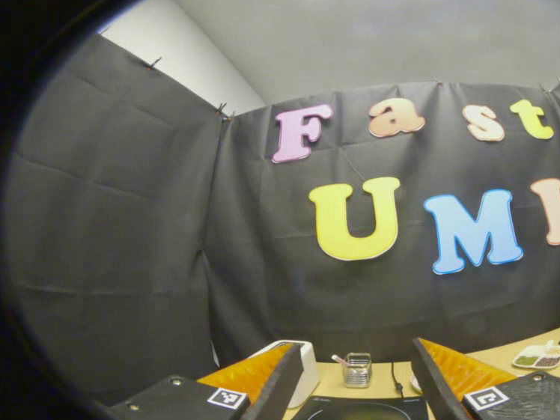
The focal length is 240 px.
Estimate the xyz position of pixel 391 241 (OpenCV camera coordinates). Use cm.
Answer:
(40.1, 13.0, 78.8)

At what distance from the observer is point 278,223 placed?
1.00m

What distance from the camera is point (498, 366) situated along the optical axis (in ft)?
1.10

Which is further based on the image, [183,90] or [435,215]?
[183,90]

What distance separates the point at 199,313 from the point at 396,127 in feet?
4.19

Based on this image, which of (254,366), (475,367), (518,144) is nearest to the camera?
(475,367)

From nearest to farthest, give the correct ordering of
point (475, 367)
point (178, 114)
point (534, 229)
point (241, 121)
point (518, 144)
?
point (475, 367) → point (534, 229) → point (518, 144) → point (178, 114) → point (241, 121)

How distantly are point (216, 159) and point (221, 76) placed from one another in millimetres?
1504

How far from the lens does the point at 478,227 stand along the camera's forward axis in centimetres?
66.0

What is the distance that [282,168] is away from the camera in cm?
109.5

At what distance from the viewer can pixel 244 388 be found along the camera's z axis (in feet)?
0.29

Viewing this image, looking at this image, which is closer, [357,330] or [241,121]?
[357,330]

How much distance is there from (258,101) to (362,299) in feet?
9.12

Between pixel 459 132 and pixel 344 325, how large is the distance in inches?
41.86

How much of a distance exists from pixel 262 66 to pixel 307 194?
2.28 meters

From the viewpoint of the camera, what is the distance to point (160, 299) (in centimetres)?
80.8

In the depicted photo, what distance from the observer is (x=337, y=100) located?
1.15m

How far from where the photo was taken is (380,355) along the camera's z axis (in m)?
0.69

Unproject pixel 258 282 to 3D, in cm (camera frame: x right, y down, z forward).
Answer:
(-10.3, 33.6, 96.3)

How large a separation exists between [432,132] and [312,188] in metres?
0.61

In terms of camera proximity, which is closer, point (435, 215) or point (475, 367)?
point (475, 367)

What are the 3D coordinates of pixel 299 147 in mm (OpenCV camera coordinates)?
(81, -332, 1101)

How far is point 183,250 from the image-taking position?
3.244 feet
